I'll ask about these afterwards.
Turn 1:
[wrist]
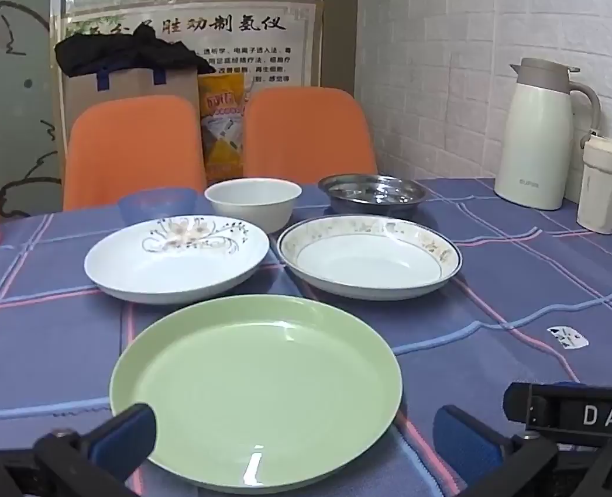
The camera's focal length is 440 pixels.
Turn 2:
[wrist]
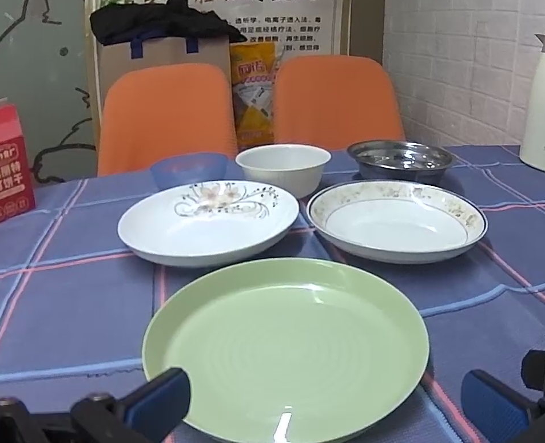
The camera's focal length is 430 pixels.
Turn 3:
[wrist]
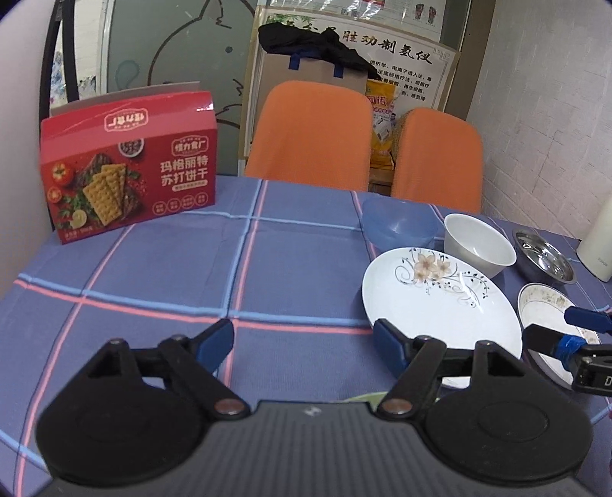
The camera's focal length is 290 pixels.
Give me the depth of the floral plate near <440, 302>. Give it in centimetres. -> 28.7 centimetres
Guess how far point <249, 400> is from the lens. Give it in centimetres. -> 17.8 centimetres
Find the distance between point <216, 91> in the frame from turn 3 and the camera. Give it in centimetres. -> 114.1 centimetres
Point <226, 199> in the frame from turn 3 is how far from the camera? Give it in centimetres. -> 38.7 centimetres
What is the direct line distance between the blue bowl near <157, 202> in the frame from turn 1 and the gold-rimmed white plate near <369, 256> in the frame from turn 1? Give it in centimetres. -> 25.8 centimetres
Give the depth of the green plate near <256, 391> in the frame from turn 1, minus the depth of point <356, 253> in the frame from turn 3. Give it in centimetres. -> -7.2 centimetres
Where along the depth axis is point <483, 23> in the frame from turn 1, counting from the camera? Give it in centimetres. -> 86.5 centimetres
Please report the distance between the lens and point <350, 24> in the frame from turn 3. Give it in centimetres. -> 94.2 centimetres
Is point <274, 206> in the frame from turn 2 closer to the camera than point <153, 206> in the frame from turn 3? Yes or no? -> no
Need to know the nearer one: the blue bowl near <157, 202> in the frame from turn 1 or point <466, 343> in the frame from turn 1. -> point <466, 343> in the frame from turn 1
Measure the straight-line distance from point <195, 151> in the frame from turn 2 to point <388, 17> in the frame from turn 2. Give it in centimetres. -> 93.1 centimetres
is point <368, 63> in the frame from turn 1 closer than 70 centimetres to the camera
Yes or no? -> no
